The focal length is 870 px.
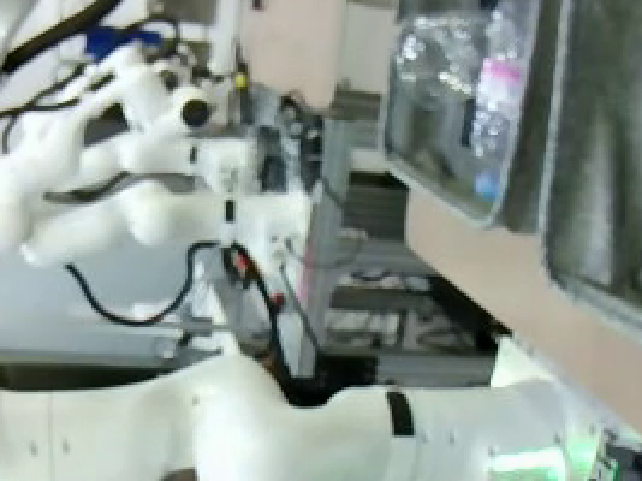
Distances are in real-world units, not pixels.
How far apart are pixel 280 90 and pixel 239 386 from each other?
1498 millimetres

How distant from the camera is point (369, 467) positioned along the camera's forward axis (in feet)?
2.789

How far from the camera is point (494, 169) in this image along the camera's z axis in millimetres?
744

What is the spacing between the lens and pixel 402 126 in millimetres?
899

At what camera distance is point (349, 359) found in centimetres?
211.1

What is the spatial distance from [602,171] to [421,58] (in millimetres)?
336

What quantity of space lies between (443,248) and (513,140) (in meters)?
0.306

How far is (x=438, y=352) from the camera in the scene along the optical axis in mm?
2235

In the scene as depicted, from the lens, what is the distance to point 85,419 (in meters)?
0.801

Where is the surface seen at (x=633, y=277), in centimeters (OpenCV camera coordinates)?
(20.8, 2.3, 56.2)

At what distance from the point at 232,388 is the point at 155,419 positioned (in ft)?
0.268

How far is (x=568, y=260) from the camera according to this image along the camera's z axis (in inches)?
22.10

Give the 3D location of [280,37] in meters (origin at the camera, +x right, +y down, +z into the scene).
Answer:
(-0.105, -0.536, 2.283)

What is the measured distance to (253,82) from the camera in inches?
98.81

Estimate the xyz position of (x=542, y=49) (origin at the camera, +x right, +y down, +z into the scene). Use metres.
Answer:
(0.158, -0.137, 0.607)

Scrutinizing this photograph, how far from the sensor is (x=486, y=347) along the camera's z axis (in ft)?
7.657

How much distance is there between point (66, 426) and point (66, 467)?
39 millimetres

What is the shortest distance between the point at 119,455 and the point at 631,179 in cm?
53.1
